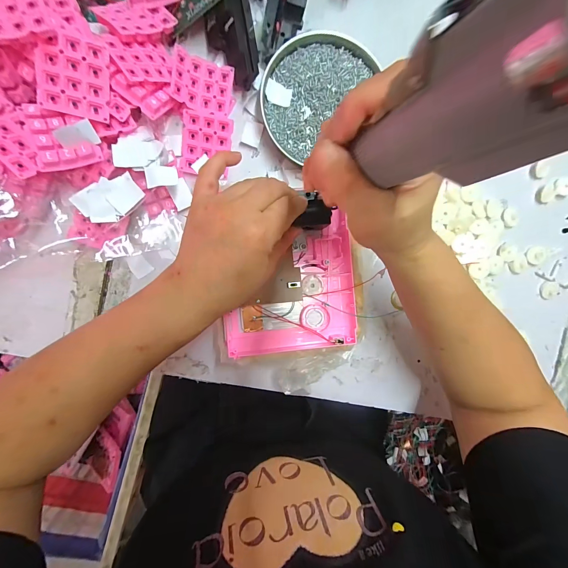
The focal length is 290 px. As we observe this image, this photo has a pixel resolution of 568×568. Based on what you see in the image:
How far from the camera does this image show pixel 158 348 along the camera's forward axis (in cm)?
21.9

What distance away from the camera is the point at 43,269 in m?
0.293

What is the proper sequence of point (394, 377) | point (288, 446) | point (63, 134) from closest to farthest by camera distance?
point (63, 134) < point (394, 377) < point (288, 446)

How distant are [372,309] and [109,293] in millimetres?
300

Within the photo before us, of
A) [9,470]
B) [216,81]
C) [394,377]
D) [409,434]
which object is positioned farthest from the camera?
[409,434]

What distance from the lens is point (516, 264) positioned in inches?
14.40

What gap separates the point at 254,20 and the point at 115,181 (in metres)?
0.217

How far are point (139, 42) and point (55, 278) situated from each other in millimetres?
240

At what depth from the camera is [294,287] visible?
292 millimetres

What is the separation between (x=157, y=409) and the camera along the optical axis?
1.500 ft

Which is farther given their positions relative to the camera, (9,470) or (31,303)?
(31,303)

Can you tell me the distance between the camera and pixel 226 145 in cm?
30.6

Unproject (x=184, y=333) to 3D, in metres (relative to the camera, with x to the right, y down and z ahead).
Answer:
(-0.076, 0.038, 0.222)

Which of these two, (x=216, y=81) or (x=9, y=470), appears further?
(x=216, y=81)

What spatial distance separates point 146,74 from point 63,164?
11.0 centimetres

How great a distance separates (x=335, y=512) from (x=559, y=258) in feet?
1.341

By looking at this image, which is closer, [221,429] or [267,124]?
[267,124]

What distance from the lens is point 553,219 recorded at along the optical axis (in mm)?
373

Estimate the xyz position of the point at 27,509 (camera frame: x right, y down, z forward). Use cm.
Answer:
(-18.3, 16.1, 20.7)

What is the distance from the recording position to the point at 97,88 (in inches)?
9.85

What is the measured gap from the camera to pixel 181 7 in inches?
11.00

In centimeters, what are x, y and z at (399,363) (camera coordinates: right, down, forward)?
(14.3, 9.9, 36.1)

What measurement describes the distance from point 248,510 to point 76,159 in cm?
31.9
